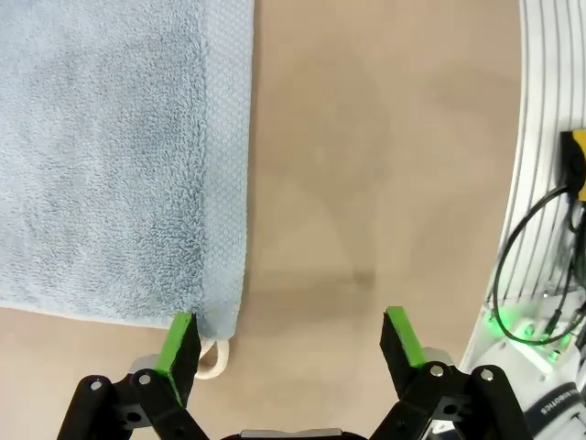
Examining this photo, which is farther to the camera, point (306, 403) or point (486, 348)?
point (486, 348)

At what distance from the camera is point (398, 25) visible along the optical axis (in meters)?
0.118

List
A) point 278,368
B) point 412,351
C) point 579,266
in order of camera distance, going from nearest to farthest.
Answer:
point 412,351 → point 278,368 → point 579,266

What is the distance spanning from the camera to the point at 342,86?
0.409 feet

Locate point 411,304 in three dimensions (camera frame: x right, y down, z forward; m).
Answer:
(0.063, 0.042, 0.164)

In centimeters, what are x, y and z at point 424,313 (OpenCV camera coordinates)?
(7.2, 4.8, 16.7)

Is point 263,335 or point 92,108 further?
point 263,335

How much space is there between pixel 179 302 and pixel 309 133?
0.315ft

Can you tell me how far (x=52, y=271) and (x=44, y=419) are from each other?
0.148 meters

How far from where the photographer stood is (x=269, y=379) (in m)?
0.170

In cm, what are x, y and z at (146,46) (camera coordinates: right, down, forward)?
(-5.8, -7.1, 11.0)

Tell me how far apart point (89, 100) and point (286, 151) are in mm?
86

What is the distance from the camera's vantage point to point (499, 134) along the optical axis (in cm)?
13.8

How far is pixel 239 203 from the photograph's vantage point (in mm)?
134

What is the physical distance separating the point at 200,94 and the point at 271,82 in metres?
0.028

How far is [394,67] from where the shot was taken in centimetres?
12.4

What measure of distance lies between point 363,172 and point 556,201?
1.123ft

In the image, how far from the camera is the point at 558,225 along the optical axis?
12.91 inches

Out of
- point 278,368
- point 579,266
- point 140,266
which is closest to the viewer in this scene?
point 140,266

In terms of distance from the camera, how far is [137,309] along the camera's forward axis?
0.147 m

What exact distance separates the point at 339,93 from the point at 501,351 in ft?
1.298

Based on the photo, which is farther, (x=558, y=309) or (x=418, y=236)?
(x=558, y=309)

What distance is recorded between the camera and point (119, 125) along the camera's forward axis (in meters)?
0.119
